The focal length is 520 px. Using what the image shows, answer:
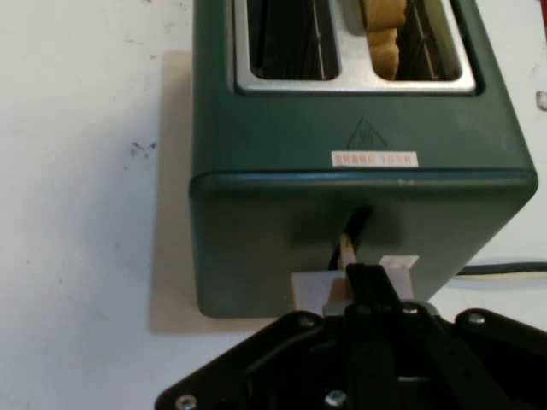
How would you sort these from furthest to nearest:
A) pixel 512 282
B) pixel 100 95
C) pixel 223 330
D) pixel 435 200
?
pixel 100 95 → pixel 512 282 → pixel 223 330 → pixel 435 200

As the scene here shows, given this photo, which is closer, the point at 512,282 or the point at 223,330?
the point at 223,330

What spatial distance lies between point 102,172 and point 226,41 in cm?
18.2

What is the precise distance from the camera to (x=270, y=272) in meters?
0.235

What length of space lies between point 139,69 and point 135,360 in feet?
0.718

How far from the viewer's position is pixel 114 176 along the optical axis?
0.350 meters

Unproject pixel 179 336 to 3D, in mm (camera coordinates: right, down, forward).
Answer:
(-55, 77, 301)

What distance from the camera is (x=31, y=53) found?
39.7 centimetres

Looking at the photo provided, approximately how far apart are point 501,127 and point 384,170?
50 mm

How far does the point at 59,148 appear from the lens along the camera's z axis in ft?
1.176

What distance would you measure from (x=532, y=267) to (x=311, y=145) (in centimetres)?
22.6

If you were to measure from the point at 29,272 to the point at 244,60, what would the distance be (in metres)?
0.204

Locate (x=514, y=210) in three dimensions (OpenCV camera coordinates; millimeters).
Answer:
(89, 2, 194)

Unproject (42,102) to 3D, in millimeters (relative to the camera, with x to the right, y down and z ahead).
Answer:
(-167, -74, 376)

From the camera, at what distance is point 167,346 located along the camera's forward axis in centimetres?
29.8

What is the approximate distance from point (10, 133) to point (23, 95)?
1.36 inches

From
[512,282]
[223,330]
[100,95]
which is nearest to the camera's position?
[223,330]

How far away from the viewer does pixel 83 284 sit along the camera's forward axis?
0.313 metres

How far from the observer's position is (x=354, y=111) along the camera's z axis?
0.189m

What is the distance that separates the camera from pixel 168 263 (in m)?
0.322

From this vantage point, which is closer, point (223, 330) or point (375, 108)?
point (375, 108)

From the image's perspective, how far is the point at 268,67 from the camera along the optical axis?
32.3 cm

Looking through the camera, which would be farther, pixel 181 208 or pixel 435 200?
pixel 181 208
